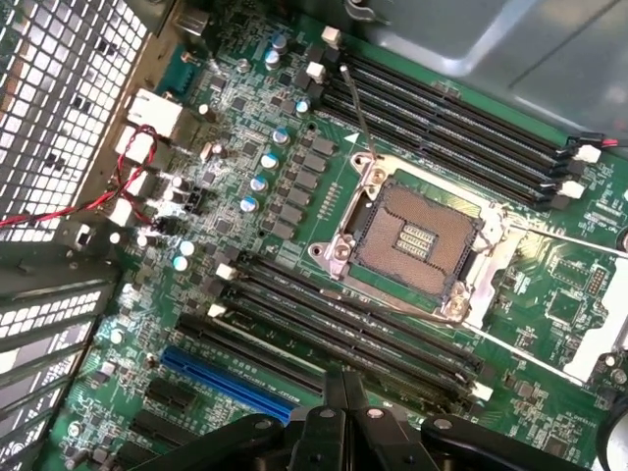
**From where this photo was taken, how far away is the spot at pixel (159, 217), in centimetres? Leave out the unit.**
20.3

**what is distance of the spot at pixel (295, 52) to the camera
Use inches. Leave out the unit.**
8.6

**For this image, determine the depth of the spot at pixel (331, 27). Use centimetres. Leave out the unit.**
19.9

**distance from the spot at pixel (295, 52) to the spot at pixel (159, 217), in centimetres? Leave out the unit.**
11.9

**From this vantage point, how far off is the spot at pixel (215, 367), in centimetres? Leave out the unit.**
21.8

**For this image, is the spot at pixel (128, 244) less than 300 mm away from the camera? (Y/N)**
Y.

